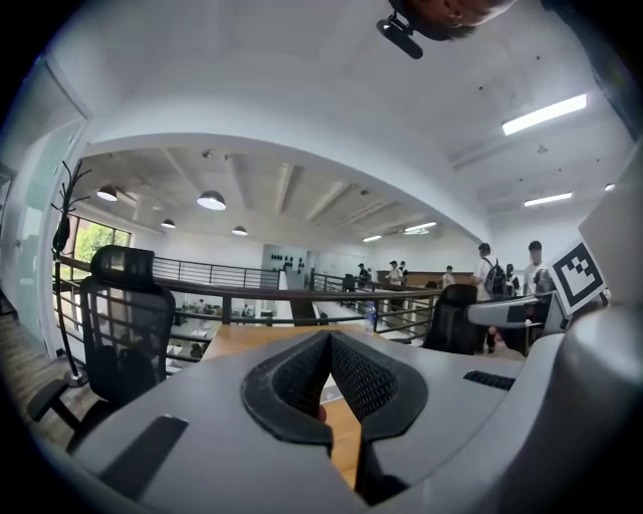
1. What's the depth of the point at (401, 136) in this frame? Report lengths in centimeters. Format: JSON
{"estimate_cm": 176.1}
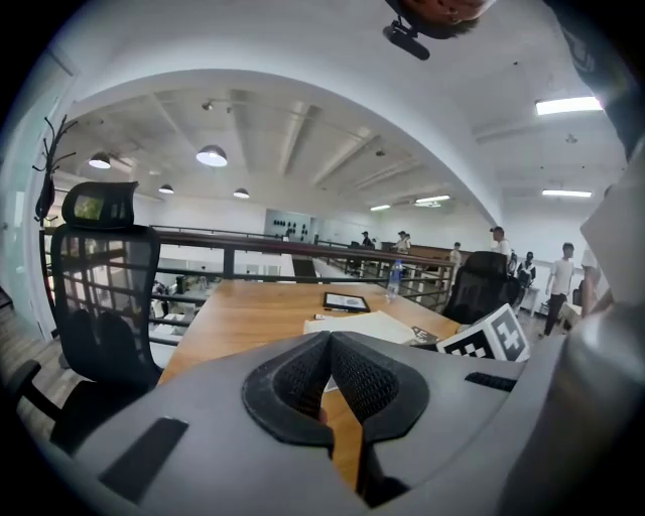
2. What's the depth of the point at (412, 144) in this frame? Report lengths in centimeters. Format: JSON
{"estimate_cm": 121.9}
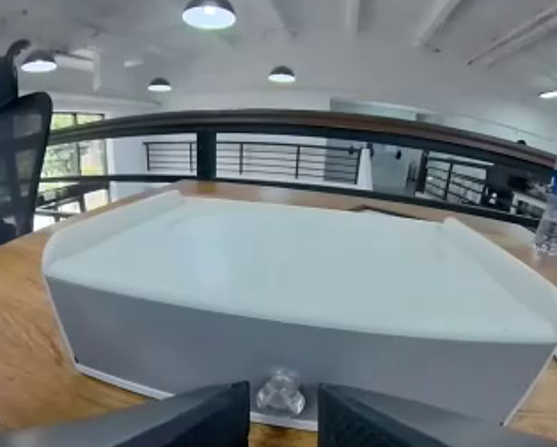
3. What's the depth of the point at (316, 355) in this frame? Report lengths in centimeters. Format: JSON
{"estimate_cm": 10.0}
